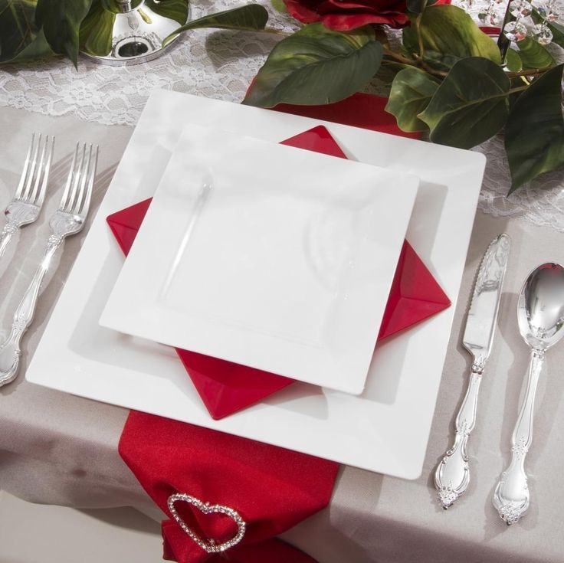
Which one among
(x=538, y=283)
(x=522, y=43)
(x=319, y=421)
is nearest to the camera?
(x=319, y=421)

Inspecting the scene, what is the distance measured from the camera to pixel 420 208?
0.60 m

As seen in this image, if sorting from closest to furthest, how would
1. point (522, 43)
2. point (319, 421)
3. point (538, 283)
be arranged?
point (319, 421)
point (538, 283)
point (522, 43)

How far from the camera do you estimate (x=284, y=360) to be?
1.62 feet

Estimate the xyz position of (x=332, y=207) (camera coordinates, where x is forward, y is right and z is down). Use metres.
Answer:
(0.58, 0.05, -0.07)

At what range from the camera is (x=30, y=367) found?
0.52m

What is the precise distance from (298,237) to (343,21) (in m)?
0.25

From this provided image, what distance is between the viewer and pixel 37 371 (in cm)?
52

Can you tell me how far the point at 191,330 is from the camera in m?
0.51

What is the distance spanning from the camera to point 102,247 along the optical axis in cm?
58

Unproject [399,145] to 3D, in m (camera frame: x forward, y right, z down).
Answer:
(0.63, 0.12, -0.14)

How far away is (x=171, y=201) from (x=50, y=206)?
0.58 ft

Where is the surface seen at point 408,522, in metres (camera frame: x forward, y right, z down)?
(0.53, 0.11, 0.20)

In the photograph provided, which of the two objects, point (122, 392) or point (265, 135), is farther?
point (265, 135)

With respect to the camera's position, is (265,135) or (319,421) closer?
(319,421)

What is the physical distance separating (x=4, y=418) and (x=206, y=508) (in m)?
0.21

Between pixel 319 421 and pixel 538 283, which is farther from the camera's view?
pixel 538 283

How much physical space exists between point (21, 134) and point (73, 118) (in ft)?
0.20

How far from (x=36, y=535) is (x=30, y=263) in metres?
0.47

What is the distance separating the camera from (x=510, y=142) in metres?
0.64

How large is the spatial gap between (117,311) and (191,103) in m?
0.26

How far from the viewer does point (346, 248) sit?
1.83ft

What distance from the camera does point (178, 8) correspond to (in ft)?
2.59
